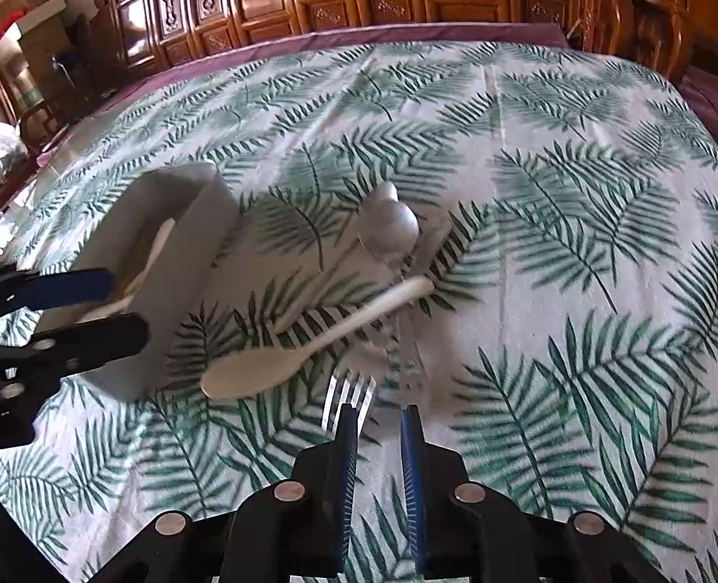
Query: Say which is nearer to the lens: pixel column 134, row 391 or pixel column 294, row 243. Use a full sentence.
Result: The nearer to the camera, of pixel column 134, row 391 and pixel column 294, row 243, is pixel column 134, row 391.
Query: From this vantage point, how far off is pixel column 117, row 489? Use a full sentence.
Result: In this image, the depth of pixel column 117, row 489 is roughly 8.0 inches.
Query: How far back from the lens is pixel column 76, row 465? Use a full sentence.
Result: In camera coordinates, pixel column 76, row 465 has a depth of 8.6 inches.
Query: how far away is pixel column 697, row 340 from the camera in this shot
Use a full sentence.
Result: The range from the camera to pixel column 697, row 340 is 7.3 inches.
